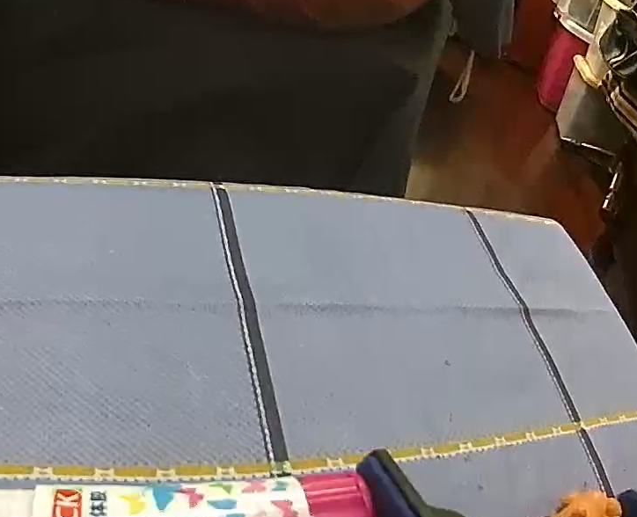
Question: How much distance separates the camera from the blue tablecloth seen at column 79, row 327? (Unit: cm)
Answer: 19.4 centimeters

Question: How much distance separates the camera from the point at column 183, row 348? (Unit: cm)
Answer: 20.4 centimeters

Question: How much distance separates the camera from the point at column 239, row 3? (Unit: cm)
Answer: 47.9 centimeters

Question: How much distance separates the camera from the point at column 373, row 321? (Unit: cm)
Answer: 24.9 centimeters

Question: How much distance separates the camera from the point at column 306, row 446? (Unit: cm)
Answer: 19.1 centimeters

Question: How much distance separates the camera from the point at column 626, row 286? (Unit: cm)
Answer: 121.1 centimeters

